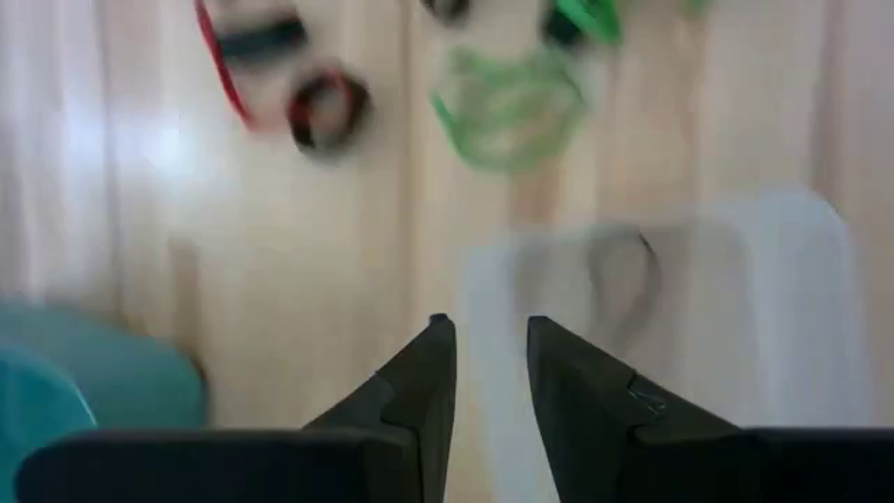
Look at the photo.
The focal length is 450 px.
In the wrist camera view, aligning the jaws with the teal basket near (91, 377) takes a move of 7.7 inches left and 3.2 inches down.
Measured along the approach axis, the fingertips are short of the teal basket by 3.9 inches.
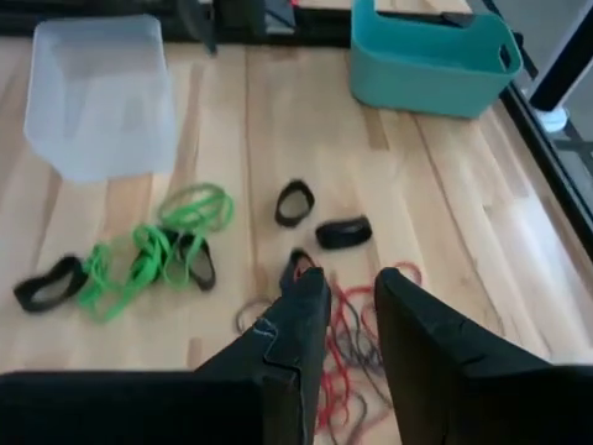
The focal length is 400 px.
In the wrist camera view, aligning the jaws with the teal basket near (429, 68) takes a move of 4.3 inches right and 2.2 inches up.
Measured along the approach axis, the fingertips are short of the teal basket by 14.9 inches.
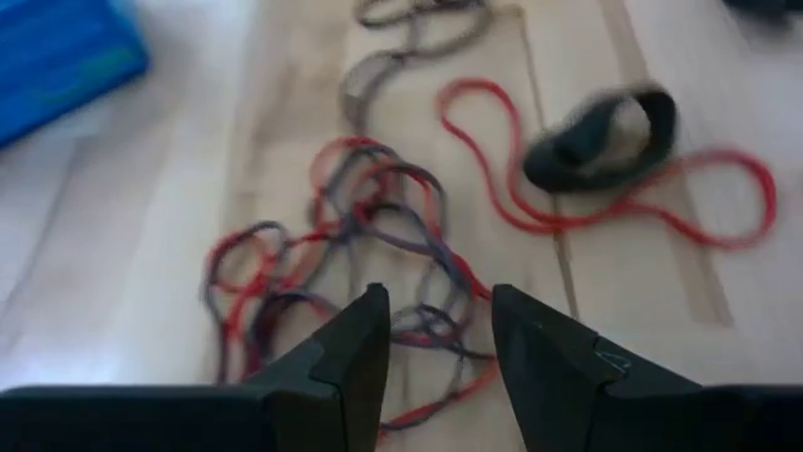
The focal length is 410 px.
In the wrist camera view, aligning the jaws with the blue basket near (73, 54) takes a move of 6.9 inches left and 2.7 inches up.
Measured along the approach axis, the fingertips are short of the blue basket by 4.7 inches.
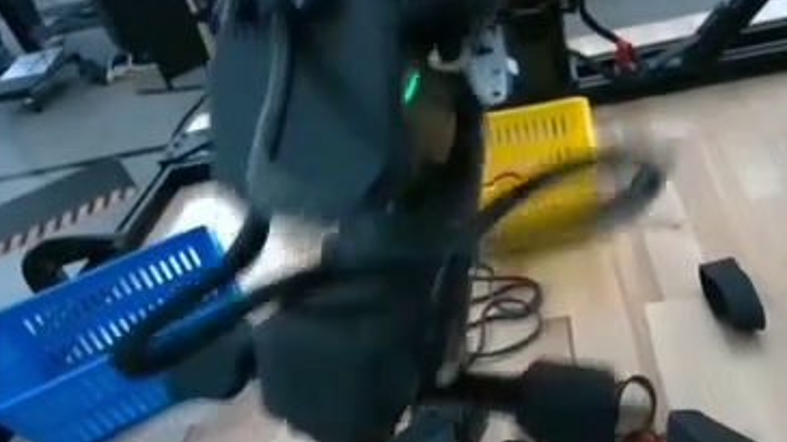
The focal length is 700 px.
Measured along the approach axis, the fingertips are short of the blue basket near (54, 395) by 9.6 inches.
